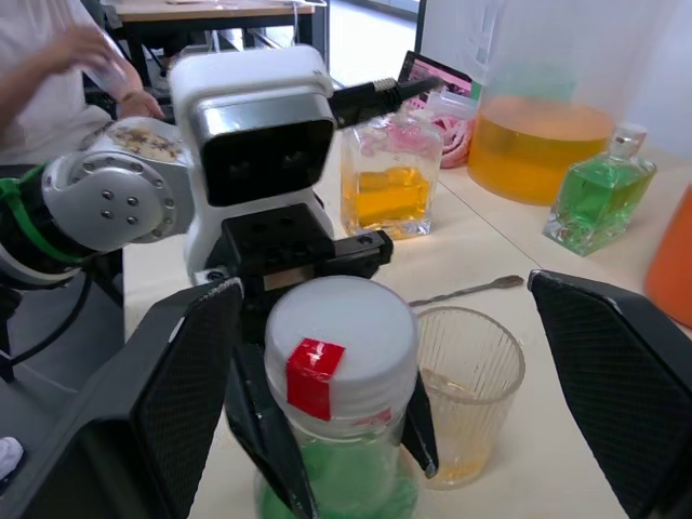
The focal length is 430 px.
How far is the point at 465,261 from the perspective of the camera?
442 mm

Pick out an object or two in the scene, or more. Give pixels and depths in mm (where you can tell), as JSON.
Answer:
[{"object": "long spoon", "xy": [465, 290], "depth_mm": 402}, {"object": "glass", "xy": [467, 377]}, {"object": "cap", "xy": [341, 342], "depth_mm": 99}]

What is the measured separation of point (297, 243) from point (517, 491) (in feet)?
0.72

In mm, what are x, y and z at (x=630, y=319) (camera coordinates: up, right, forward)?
(-10, 47, 69)

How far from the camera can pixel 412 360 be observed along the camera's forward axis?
0.342 feet

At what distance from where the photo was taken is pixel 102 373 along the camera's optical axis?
2.37 inches

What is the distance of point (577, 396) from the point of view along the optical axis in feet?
0.27

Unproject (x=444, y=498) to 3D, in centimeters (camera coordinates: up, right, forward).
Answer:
(-14.6, 5.9, 25.2)

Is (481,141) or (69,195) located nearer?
(69,195)

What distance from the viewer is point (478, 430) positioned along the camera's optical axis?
20.8cm

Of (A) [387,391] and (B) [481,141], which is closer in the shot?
(A) [387,391]

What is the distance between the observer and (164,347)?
0.07 metres

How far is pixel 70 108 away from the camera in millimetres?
946

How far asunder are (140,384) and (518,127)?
53.5cm

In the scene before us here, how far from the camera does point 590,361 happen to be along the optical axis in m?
0.08

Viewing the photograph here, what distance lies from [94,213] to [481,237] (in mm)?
382

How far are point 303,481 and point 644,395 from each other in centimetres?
8.6

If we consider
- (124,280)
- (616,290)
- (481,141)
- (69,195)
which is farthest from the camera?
(481,141)
